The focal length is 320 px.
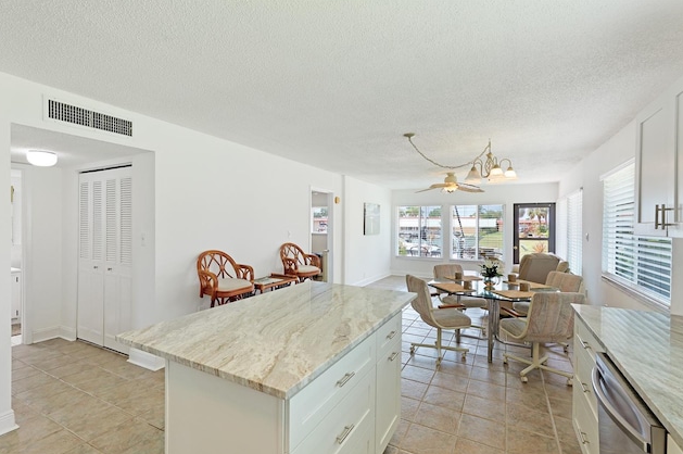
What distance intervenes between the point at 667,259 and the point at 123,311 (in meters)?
5.20

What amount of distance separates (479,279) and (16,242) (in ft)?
21.6

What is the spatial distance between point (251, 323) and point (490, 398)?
2.16 meters

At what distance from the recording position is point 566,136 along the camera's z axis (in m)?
3.67

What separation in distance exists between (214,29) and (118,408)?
278 centimetres

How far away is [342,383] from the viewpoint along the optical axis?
137 centimetres

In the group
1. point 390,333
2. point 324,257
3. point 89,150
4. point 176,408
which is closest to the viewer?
point 176,408

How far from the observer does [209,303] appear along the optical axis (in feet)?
12.3

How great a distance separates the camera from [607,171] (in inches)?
152

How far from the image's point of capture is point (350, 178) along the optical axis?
681 cm

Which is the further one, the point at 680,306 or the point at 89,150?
the point at 89,150

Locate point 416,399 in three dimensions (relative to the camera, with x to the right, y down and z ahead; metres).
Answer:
(0.61, 1.41, 2.65)

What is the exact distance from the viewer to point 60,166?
397 centimetres

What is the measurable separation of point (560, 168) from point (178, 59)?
20.0ft

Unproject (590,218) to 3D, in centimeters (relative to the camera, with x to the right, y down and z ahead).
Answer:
(348, -11, 453)

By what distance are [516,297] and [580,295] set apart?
52 cm

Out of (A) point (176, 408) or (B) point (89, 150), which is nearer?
(A) point (176, 408)

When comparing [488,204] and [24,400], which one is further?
[488,204]

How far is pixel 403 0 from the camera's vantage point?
4.88 ft

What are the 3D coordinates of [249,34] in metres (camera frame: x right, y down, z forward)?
(-0.50, -1.05, 1.76)

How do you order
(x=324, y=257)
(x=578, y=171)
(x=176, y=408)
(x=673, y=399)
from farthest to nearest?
(x=324, y=257), (x=578, y=171), (x=176, y=408), (x=673, y=399)

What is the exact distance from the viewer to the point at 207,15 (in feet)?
5.30

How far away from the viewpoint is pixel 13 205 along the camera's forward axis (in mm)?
4731
